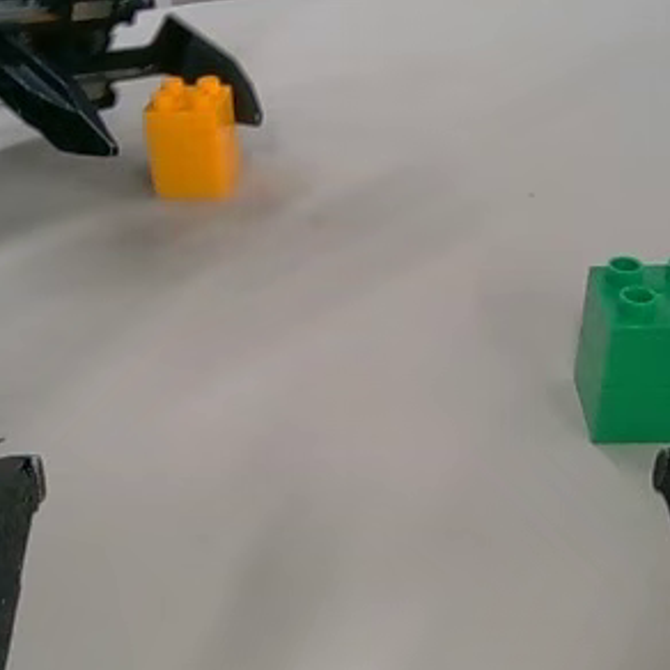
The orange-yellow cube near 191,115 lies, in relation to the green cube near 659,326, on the left side of it in the image.
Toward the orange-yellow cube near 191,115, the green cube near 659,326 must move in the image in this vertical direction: up.
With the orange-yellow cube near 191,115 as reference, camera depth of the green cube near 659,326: closer.
